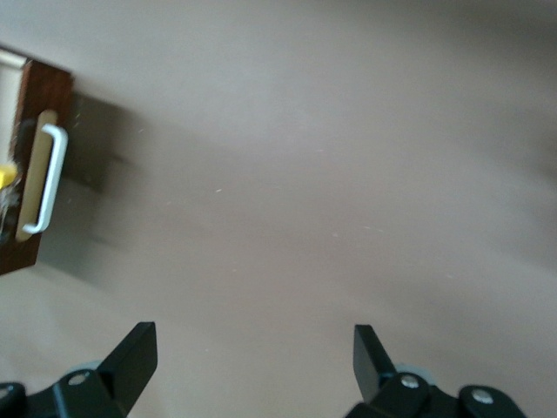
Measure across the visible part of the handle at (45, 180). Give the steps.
True span ≈ 16.6 cm
Edge pixels: (35, 233), (56, 127)
Apparent span = sqrt((56 - 35)^2 + (233 - 127)^2) = 108 px
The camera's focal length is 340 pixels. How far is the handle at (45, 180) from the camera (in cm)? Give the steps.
Depth = focal length * true span / apparent span = 340 * 16.6 / 108 = 52.3 cm
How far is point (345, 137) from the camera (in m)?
0.548
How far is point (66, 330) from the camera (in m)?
0.706
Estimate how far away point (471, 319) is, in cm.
53.5
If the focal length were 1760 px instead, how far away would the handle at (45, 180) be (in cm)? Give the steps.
Depth = focal length * true span / apparent span = 1760 * 16.6 / 108 = 270.5 cm
